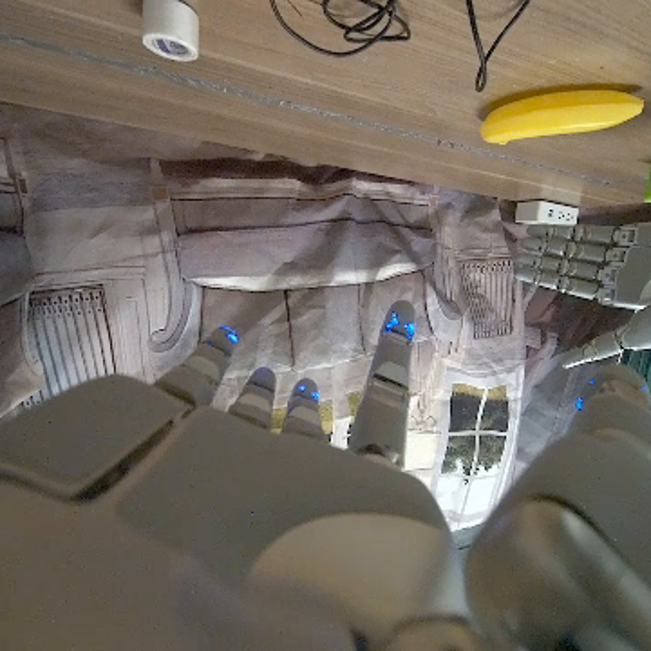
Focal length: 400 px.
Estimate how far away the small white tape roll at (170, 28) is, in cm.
29.0
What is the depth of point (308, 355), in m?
0.788
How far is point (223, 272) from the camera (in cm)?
72.1
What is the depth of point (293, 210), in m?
0.759
